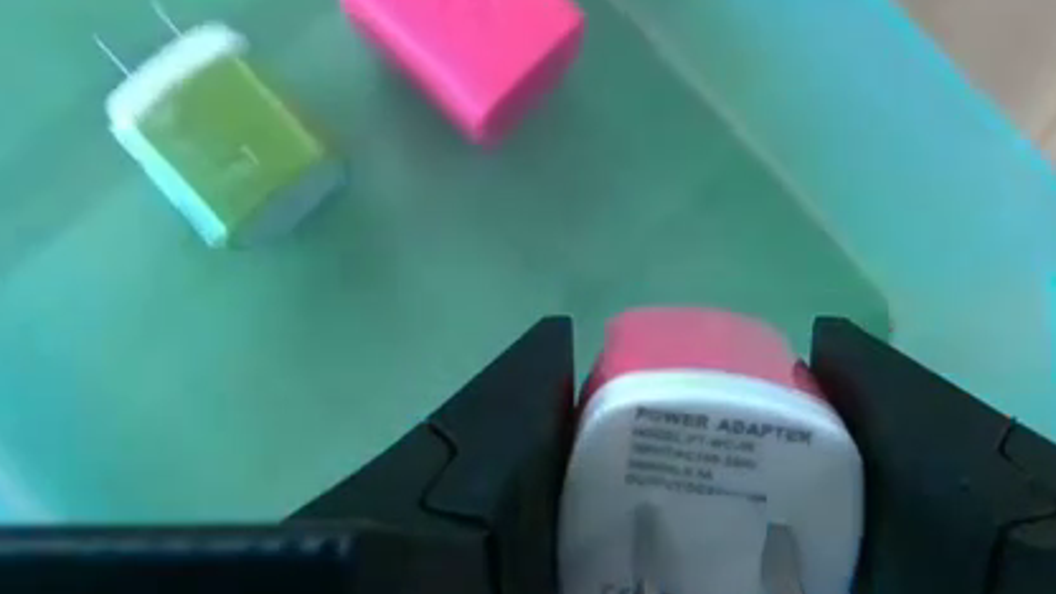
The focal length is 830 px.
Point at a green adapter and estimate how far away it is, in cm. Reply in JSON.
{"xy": [227, 140], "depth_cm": 16.1}
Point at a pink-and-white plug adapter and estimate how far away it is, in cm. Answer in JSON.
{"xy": [699, 488], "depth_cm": 7.8}
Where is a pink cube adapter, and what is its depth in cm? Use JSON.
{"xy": [463, 11], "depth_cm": 16.9}
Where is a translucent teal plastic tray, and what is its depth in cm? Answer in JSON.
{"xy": [986, 247], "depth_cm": 20.9}
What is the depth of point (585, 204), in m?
0.20
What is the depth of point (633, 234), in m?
0.20
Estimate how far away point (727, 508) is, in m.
0.08
